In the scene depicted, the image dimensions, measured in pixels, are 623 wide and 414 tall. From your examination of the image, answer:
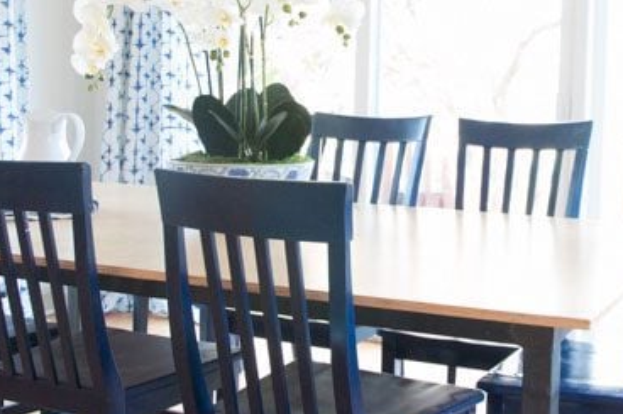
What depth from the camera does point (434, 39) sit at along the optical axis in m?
4.26

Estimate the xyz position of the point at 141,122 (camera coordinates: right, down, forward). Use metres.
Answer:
(-0.81, -0.41, 4.74)

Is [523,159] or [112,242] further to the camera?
[523,159]

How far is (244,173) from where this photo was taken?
2.28 m

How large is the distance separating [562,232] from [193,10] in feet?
3.45

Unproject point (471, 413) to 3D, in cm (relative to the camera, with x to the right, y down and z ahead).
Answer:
(33, 42, 199)

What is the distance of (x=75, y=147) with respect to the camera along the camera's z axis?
9.55ft

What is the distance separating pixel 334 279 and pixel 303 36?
0.99 metres

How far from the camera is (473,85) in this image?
4166mm

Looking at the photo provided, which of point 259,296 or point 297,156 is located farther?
point 297,156

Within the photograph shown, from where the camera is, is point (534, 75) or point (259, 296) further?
point (534, 75)

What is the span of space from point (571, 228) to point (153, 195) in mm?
1260

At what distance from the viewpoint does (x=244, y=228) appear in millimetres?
1624

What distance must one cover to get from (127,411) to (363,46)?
2645mm

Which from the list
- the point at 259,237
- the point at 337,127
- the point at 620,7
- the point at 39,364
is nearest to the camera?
the point at 259,237

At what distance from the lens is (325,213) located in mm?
1541

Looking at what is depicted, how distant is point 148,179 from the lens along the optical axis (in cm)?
474

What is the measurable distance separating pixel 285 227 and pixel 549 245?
2.83ft

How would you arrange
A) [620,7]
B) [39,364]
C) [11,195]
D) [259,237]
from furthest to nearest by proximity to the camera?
[620,7]
[39,364]
[11,195]
[259,237]

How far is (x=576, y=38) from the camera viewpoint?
151 inches

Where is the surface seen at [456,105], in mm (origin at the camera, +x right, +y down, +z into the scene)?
(637, -447, 4226)

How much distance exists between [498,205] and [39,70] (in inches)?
89.6

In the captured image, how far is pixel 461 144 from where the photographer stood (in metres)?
3.02
